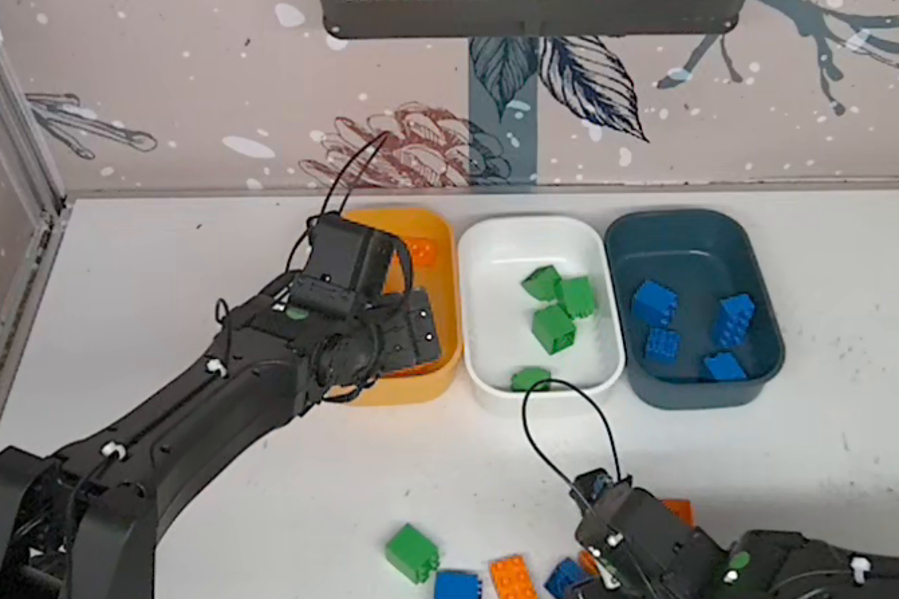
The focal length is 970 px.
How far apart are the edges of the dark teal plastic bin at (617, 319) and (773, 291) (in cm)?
17.0
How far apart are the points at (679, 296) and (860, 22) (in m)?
0.37
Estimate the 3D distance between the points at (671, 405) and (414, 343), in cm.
33.4
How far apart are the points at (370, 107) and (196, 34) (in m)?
0.22
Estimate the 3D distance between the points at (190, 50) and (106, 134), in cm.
17.7
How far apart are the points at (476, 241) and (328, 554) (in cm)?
38.2
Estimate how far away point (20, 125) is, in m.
1.18
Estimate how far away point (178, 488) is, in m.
0.53
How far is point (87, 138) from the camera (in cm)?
121.1
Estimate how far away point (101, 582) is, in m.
0.46
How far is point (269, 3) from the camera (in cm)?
108.2
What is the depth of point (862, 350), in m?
1.08
